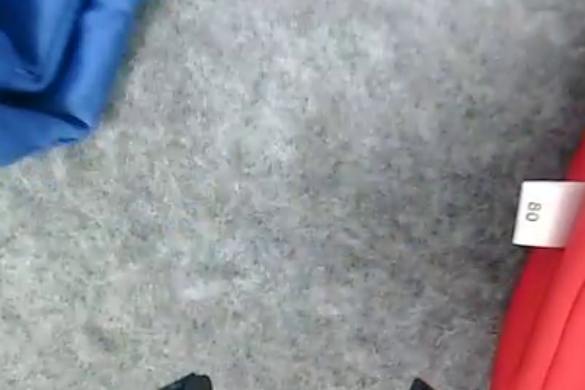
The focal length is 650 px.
Do you know how wide the small white tag located at 549,211 is? Tell me briefly. The small white tag located at 549,211: about 1.3 centimeters.
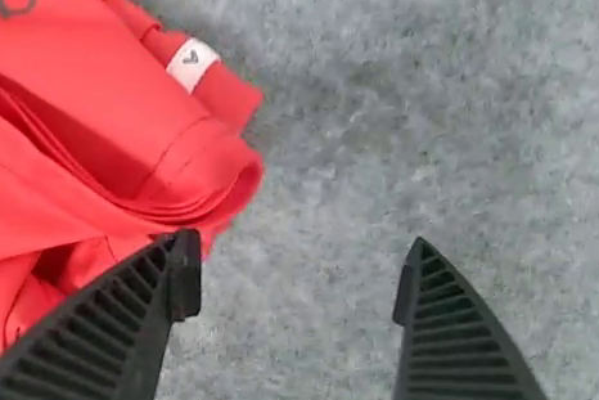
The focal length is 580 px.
Do you know how wide the white tag located at 189,62 is? Tell me briefly. The white tag located at 189,62: about 1.4 centimeters.
